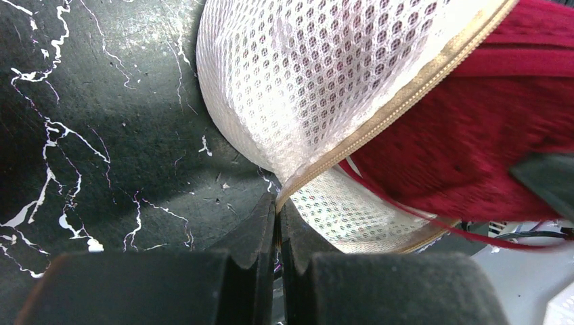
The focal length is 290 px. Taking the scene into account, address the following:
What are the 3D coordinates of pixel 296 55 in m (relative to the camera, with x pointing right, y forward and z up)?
(0.006, 0.114, 0.043)

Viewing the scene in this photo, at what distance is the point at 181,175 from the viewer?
21.1 centimetres

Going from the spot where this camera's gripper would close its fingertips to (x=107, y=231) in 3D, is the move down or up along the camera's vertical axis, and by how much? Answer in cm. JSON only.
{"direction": "down", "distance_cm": 2.8}

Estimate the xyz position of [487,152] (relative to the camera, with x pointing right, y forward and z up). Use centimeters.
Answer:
(6.3, 8.9, 0.4)

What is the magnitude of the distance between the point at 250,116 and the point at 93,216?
0.447 ft

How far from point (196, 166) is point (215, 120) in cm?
3.7

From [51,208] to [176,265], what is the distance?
0.199 metres

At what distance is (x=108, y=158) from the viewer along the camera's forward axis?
18.8 centimetres

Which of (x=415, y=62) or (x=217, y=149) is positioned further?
(x=217, y=149)

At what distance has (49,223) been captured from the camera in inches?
7.19

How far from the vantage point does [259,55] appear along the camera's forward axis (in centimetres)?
12.5

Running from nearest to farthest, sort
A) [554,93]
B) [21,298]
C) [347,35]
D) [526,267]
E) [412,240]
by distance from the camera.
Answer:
[554,93], [347,35], [412,240], [21,298], [526,267]

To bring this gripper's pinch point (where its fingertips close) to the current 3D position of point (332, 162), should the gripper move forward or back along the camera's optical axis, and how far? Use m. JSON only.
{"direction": "back", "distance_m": 0.050}

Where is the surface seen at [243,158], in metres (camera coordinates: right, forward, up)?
(-0.030, 0.227, 0.005)

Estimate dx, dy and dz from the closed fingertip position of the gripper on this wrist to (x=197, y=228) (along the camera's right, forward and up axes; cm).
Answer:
(-6.3, 7.5, -3.1)

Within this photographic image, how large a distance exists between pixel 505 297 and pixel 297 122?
0.568 meters

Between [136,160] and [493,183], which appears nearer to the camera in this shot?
[493,183]

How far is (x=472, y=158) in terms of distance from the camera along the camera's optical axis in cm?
9.2

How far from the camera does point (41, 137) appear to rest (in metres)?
0.170

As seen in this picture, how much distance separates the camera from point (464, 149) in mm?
92

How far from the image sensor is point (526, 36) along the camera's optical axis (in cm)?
7.6

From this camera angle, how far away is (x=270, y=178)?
0.241 meters

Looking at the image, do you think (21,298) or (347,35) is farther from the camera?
(21,298)

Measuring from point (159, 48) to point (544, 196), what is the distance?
203mm

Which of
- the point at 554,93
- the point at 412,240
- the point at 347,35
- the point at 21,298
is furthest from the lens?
the point at 21,298

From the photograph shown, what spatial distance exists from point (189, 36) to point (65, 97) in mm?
83

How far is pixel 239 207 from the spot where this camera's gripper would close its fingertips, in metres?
0.093
